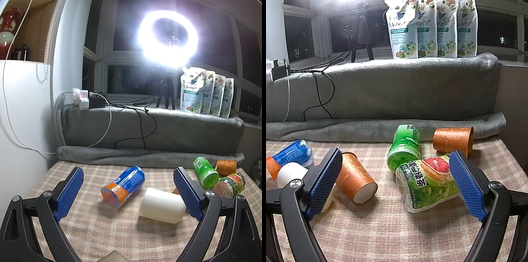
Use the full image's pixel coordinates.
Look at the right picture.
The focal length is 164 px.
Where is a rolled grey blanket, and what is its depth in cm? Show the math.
Position in the image: (380, 127)
Edges: (380, 119), (381, 142)
Apparent size = sqrt((381 - 380)**2 + (142 - 119)**2) = 23 px
True size ~ 6.0 cm
Distance from the camera = focal length * true size / apparent size = 164 * 6.0 / 23 = 42.8 cm
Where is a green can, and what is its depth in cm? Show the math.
Position in the image: (405, 147)
Edges: (389, 148), (419, 147)
Apparent size = sqrt((419 - 389)**2 + (148 - 147)**2) = 30 px
True size ~ 5.8 cm
Distance from the camera = focal length * true size / apparent size = 164 * 5.8 / 30 = 31.7 cm
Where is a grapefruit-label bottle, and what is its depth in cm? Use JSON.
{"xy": [426, 183], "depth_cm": 20.2}
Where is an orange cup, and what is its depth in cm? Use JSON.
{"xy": [355, 177], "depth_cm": 24.6}
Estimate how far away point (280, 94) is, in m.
0.449
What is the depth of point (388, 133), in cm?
41.5
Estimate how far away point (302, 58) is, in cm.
95.4
